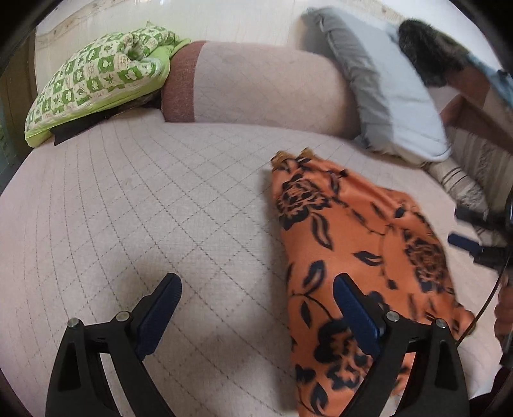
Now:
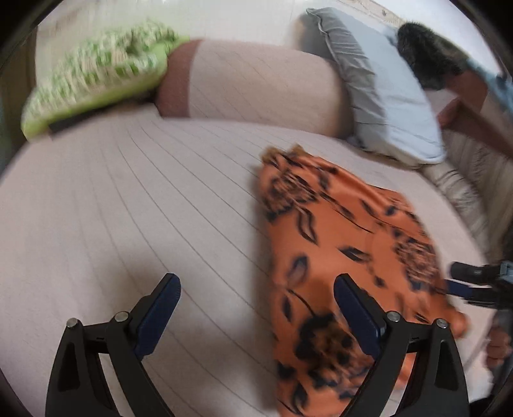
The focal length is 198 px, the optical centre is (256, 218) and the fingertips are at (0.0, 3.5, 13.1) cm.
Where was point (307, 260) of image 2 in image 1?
[323, 266]
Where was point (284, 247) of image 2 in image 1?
[300, 253]
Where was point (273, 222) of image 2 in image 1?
[287, 228]
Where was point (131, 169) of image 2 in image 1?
[139, 175]
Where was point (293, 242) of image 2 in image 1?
[309, 248]
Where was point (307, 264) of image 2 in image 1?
[324, 269]
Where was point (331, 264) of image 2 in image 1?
[346, 269]
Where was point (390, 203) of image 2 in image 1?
[399, 204]
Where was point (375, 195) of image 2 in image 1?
[385, 197]
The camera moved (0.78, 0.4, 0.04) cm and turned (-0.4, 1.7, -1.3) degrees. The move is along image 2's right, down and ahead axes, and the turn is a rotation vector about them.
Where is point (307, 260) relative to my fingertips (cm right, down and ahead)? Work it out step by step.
Match in image 1: (323, 266)
Lens distortion: small
With the camera's turn undone = (323, 266) rotated by (0.4, -1.7, 1.3) degrees = (315, 266)
Parallax in x = 315 - 307 = 8 px, too small to triangulate
Depth by eye ≈ 14.7 cm
Right of the camera ≈ 3.9 cm
Down from the camera ≈ 3.3 cm
Offset = (right, down, depth) - fingertips = (3.9, 3.3, 14.7) - (0.0, 3.5, 13.1) = (3.9, -0.2, 1.6) cm
Would closing now pinch that exact spot? no
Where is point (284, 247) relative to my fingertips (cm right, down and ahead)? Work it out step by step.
Match in image 1: (300, 253)
Lens distortion: small
With the camera's turn undone = (300, 253) rotated by (0.4, -1.7, 1.3) degrees = (293, 252)
Parallax in x = 293 - 284 = 9 px, too small to triangulate
Depth by eye ≈ 16.4 cm
Right of the camera = (x - centre x) · depth / focal length = (284 - 256) · 16.4 / 198 = 2.3 cm
Down from the camera = (y - centre y) · depth / focal length = (247 - 218) · 16.4 / 198 = 2.4 cm
Offset = (right, down, depth) - fingertips = (2.3, 2.4, 16.4) - (0.0, 3.5, 13.1) = (2.3, -1.1, 3.3) cm
Would closing now pinch that exact spot? no
